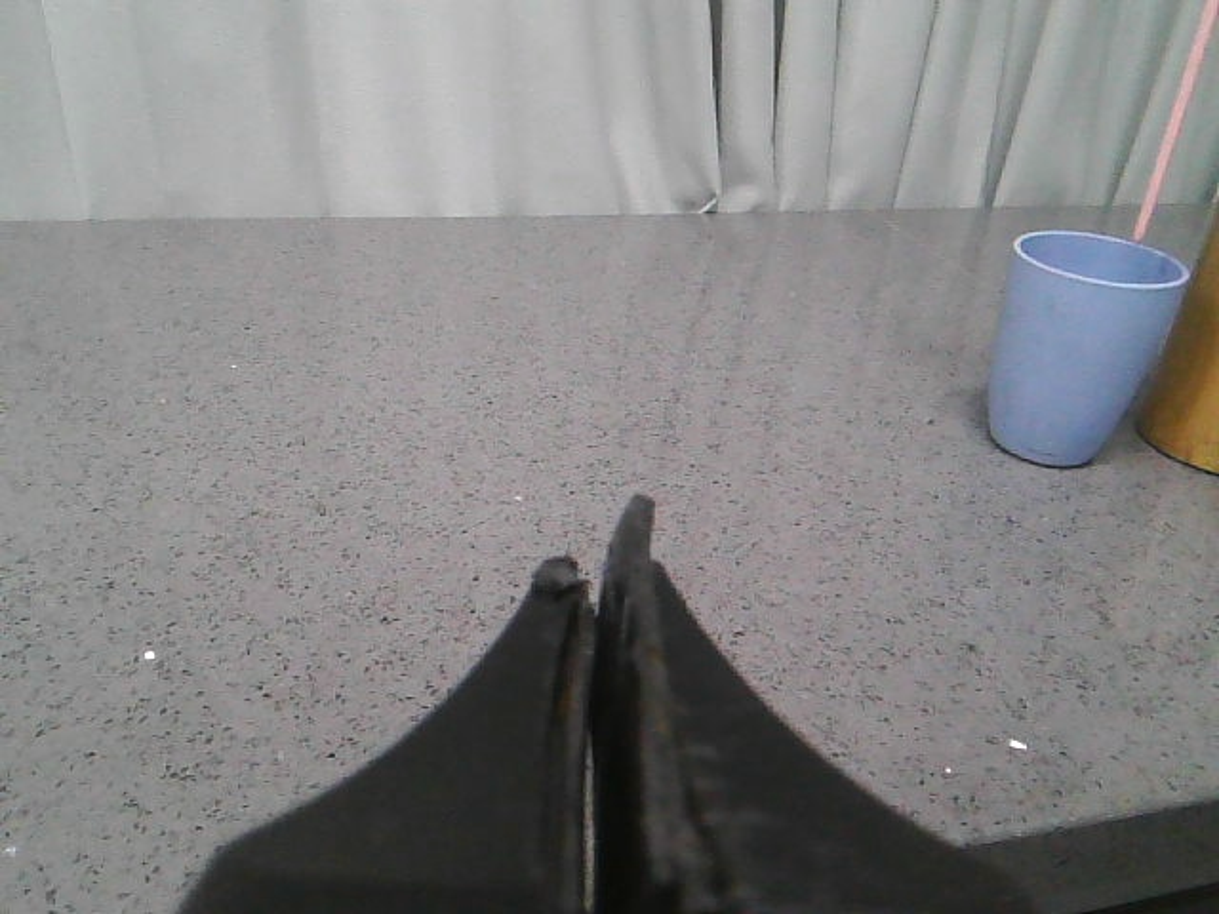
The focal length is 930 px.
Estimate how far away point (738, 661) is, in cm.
35.3
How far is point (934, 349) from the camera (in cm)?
61.7
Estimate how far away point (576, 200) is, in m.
0.834
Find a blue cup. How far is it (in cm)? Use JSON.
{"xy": [1090, 305], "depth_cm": 43.1}
